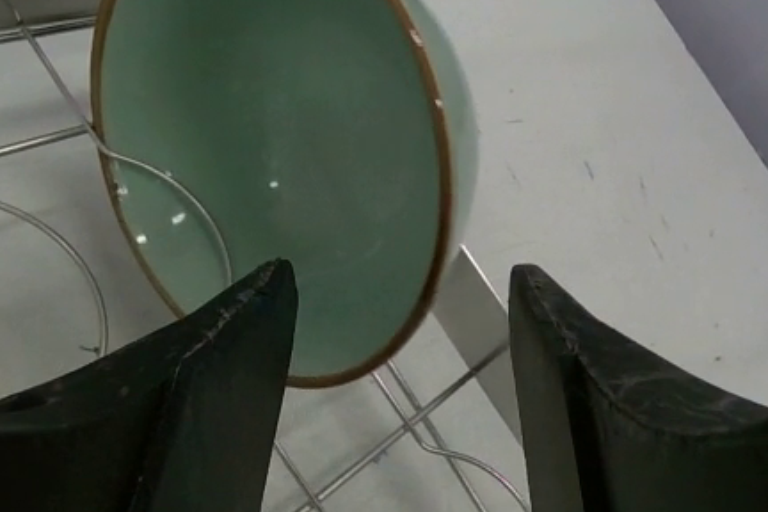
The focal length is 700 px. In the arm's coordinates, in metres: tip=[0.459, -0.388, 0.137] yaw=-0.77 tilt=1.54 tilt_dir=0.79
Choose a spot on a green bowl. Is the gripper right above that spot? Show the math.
Green bowl: at (278, 123)
Where the gripper would land: (398, 279)
Gap right in the image: about -0.022 m
Gap up in the image: about 0.060 m
Image right, in the arm's axes = (cos(yaw), sin(yaw)) = (cos(-0.77), sin(-0.77)) = (0.718, -0.696)
Image up, in the arm's axes = (-sin(yaw), cos(yaw)) = (0.696, 0.718)
Move = gap right * image right + gap up * image up = -0.022 * (0.718, -0.696) + 0.060 * (0.696, 0.718) = (0.026, 0.058) m
Goal = tip + move = (0.459, -0.388) + (0.026, 0.058) = (0.485, -0.330) m
Length of the move = sqrt(0.026^2 + 0.058^2) = 0.064 m
Lined up (within 0.02 m)? 0.064 >= 0.02, so no
